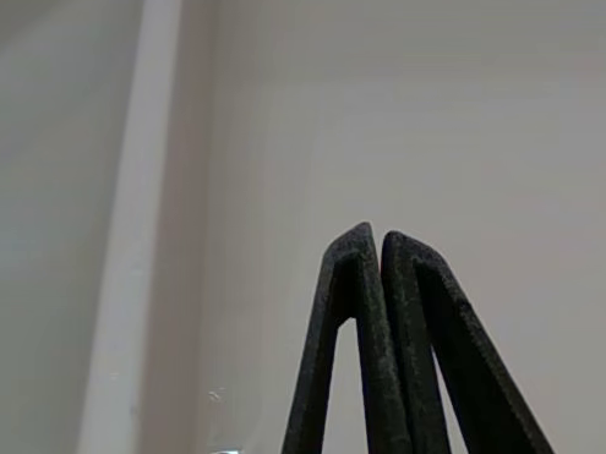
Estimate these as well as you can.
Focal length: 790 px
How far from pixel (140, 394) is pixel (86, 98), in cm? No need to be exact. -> 20 cm.
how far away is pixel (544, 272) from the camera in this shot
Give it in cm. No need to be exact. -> 30 cm.
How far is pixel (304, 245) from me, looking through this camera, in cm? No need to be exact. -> 31 cm.
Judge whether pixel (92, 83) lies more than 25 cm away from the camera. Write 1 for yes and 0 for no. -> 1
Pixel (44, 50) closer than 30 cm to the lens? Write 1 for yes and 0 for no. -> 0
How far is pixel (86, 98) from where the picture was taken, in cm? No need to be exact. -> 37 cm.
